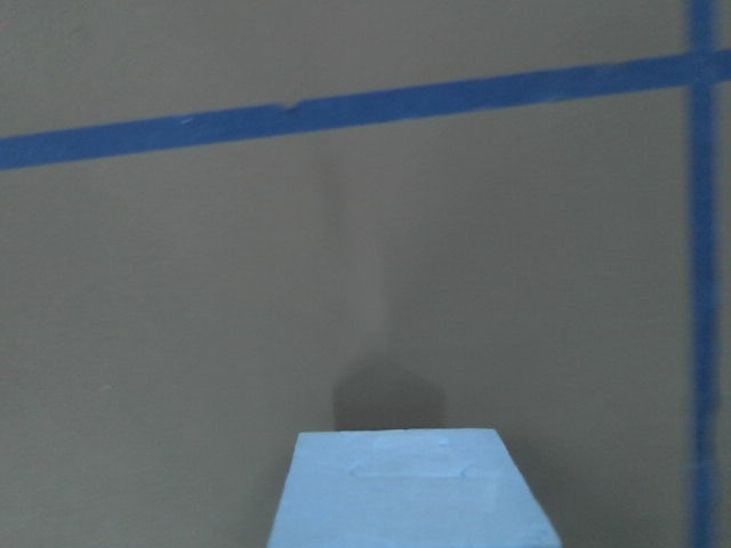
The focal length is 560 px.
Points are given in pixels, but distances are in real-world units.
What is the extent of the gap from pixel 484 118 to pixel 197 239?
104 millimetres

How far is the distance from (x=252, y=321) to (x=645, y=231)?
13.9cm

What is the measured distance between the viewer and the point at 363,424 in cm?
19.6

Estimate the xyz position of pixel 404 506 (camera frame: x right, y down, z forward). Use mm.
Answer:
(-2, 53, 126)

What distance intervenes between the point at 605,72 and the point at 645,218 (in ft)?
0.169

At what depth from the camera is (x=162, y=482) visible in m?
0.195

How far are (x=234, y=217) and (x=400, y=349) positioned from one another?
2.82 inches

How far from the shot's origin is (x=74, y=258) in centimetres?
18.6

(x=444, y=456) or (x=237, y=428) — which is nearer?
(x=444, y=456)

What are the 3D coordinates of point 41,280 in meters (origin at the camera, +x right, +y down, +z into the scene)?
(-0.125, 0.002, 0.187)

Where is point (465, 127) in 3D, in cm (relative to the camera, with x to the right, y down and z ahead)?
(1.7, -4.9, 18.7)

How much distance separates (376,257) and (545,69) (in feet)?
0.278

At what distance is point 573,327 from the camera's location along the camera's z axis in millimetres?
197

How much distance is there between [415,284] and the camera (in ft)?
0.628

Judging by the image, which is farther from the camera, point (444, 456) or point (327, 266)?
point (327, 266)

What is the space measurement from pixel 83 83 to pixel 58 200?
3.9 centimetres

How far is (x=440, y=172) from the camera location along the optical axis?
0.188 meters

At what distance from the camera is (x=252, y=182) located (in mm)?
186

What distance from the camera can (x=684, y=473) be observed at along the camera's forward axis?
0.672ft

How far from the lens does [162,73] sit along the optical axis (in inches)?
7.12
